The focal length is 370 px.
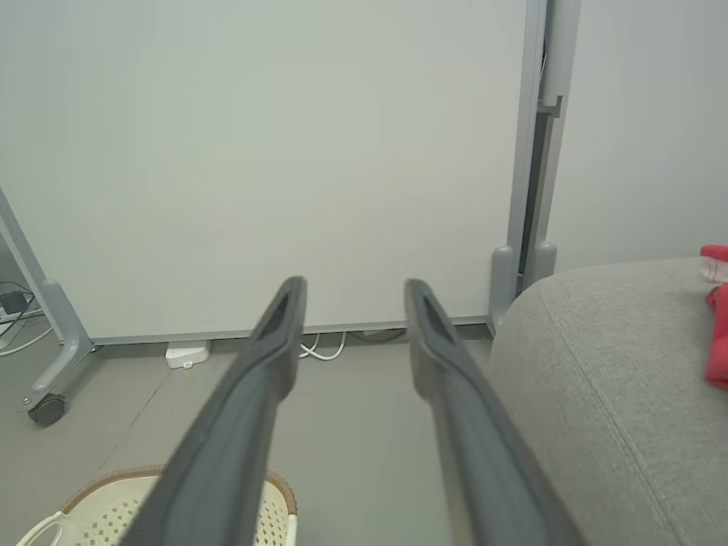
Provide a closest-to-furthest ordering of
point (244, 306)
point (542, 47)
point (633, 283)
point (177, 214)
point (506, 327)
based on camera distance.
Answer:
point (633, 283) < point (506, 327) < point (542, 47) < point (177, 214) < point (244, 306)

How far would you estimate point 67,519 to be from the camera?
417 millimetres

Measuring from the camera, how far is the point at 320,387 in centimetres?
76.6

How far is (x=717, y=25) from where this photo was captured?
523 millimetres

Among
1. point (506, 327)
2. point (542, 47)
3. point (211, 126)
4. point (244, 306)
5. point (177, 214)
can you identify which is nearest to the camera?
point (506, 327)

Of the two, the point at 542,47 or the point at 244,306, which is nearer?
the point at 542,47

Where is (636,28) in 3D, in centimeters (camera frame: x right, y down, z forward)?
(40.3, -36.2, 53.2)

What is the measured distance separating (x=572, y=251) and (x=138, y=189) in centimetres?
82.8

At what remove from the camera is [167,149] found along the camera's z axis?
63.5 centimetres

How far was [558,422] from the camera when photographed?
30.1cm

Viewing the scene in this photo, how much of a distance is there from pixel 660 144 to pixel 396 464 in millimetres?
692

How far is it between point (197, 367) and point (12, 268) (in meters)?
1.294

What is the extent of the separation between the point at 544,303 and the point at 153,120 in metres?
0.657

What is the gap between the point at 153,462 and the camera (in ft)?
2.084

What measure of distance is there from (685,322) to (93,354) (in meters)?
1.156

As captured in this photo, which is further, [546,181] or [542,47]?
[546,181]

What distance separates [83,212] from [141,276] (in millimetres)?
160

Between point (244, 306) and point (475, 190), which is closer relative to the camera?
point (475, 190)

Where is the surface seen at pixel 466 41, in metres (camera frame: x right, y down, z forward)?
(0.153, -0.347, 0.549)

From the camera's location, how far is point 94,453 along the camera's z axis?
665mm

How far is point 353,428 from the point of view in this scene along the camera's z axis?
0.671 m

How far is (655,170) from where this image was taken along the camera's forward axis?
0.635 meters

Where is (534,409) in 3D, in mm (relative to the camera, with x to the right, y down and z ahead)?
(154, 125, 339)
